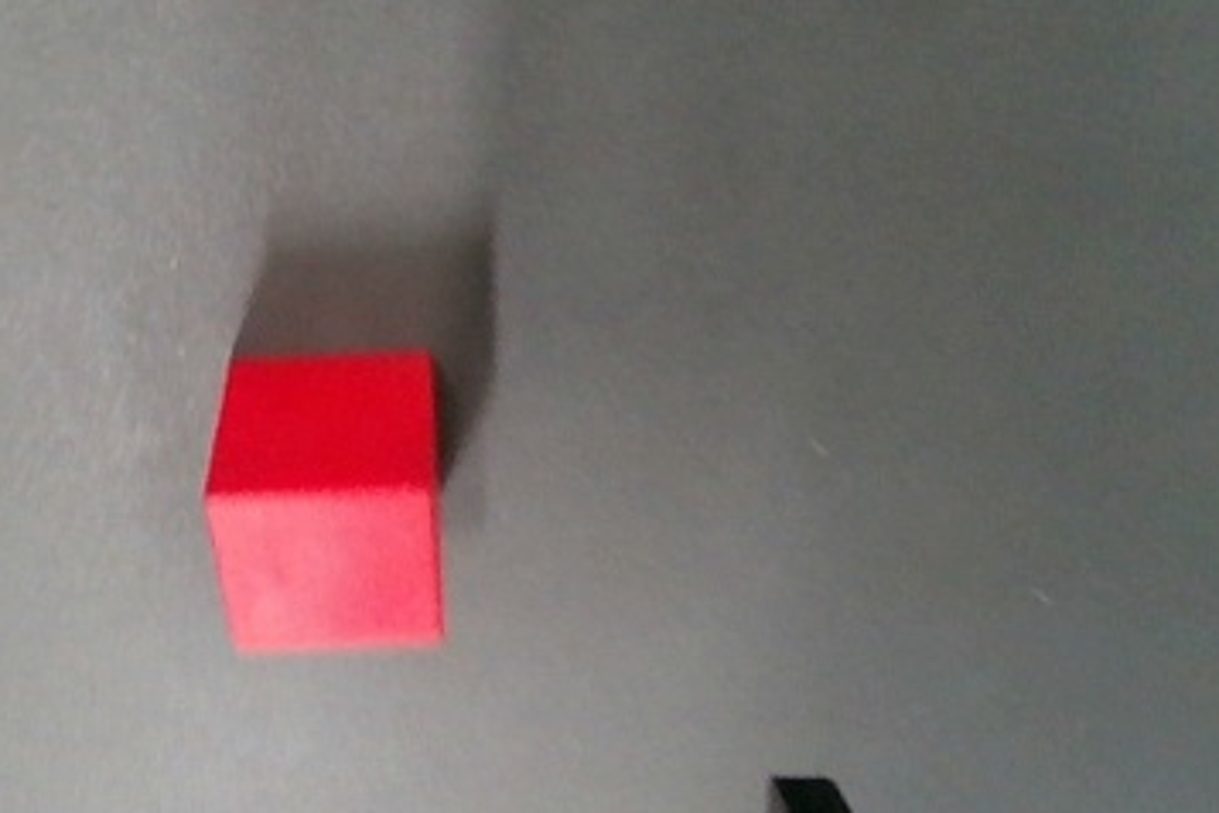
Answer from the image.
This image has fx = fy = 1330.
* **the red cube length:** 4.9 cm.
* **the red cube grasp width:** 3.5 cm.
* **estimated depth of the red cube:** 19.8 cm.
